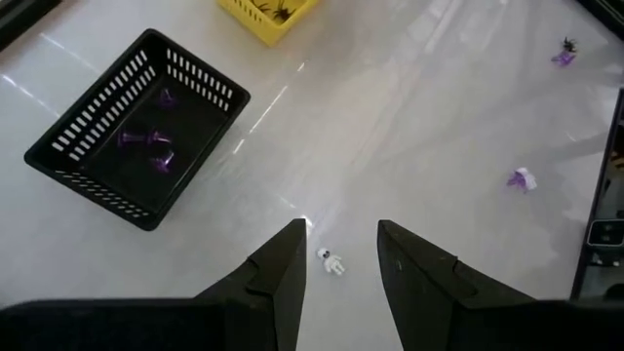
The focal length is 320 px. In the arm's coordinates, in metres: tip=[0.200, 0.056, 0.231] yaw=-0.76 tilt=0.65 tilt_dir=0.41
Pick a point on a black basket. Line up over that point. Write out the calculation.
Black basket: pixel (104, 170)
Where the gripper would land: (260, 250)
Error right in the picture ≈ -0.152 m
Error up in the picture ≈ 0.074 m
Picture right, in the arm's axes = (cos(yaw), sin(yaw)) = (cos(-0.76), sin(-0.76)) = (0.725, -0.689)
Picture up, in the arm's axes = (-sin(yaw), cos(yaw)) = (0.689, 0.725)
Move = error right × picture right + error up × picture up = -0.152 × (0.725, -0.689) + 0.074 × (0.689, 0.725) = (-0.059, 0.158) m
Goal = tip + move = (0.200, 0.056) + (-0.059, 0.158) = (0.141, 0.214) m
Length of the move = √((-0.059)² + 0.158²) = 0.169 m
Lined up before moving (within 0.02 m)? 0.169 ≥ 0.02, so no
